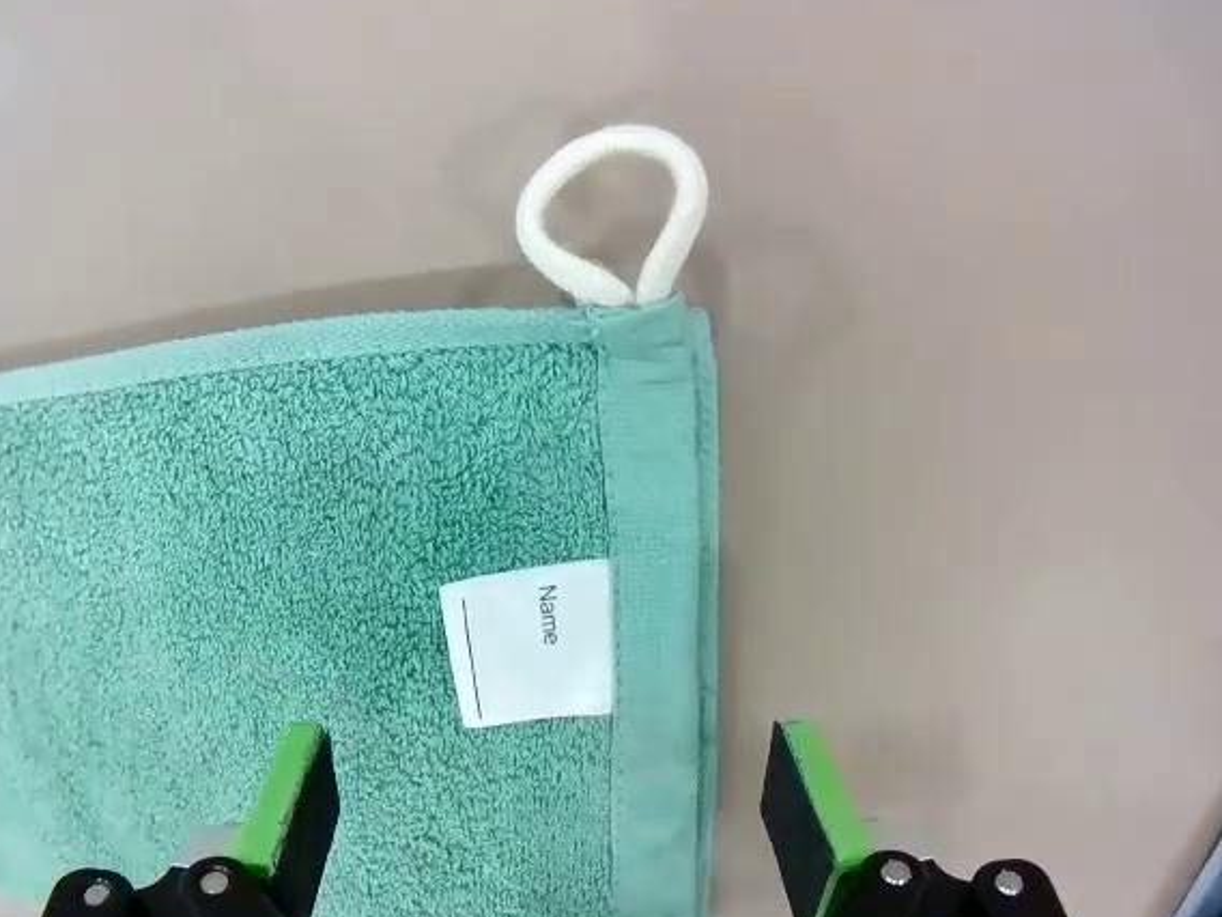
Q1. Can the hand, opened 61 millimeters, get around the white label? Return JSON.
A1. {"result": true}

